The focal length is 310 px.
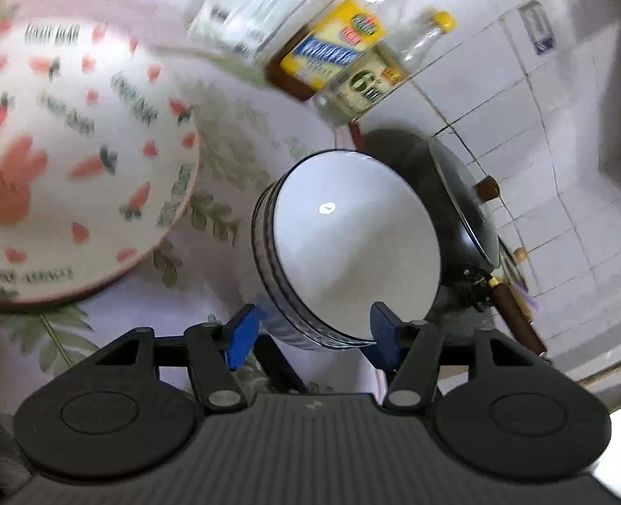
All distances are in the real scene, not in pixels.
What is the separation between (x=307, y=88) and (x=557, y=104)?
0.580 meters

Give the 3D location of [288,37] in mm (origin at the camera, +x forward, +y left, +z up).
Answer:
(352, 31, 300)

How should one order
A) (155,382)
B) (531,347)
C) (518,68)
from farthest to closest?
(518,68)
(531,347)
(155,382)

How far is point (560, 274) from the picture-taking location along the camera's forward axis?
2.507 feet

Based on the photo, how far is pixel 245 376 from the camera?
0.193 meters

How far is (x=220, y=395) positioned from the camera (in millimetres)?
62

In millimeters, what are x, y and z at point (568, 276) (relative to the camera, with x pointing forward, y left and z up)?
(741, -846, -92)

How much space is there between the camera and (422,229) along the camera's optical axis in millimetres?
205

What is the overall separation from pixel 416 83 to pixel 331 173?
39.7 cm

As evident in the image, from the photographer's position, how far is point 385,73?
1.209 feet

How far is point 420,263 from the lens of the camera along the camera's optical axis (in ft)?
0.655

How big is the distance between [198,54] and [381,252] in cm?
30.4

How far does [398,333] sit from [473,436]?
0.188ft

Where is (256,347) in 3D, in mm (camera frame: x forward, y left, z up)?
(207, 38, -67)

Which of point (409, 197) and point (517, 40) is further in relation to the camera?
point (517, 40)

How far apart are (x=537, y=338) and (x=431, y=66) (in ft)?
1.459

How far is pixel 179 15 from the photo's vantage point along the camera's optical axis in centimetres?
29.3

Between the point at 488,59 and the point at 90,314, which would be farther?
the point at 488,59

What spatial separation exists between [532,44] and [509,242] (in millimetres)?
756

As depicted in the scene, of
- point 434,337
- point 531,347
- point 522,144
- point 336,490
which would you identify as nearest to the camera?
point 336,490

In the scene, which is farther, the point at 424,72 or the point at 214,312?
the point at 424,72

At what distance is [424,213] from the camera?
0.206 metres

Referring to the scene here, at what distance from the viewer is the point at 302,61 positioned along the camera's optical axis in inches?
13.50
